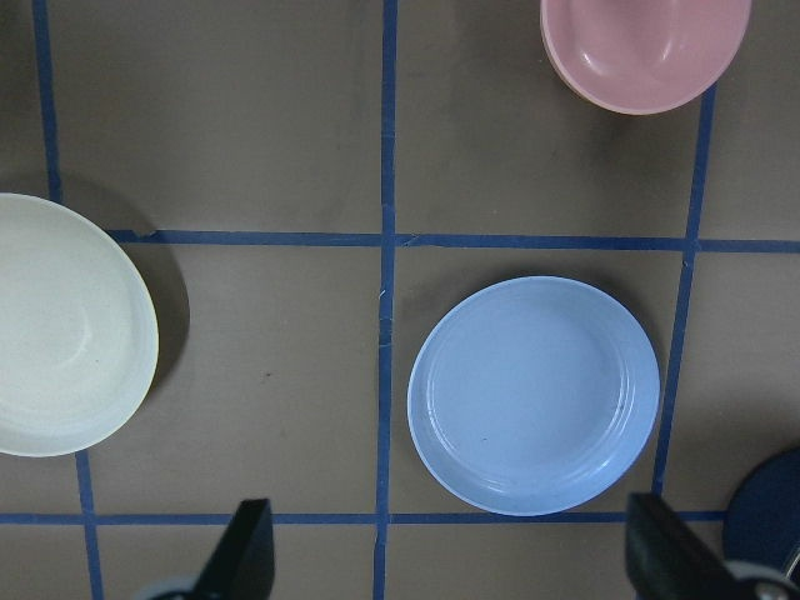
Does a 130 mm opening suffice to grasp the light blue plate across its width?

nope

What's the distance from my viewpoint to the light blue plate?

~479 mm

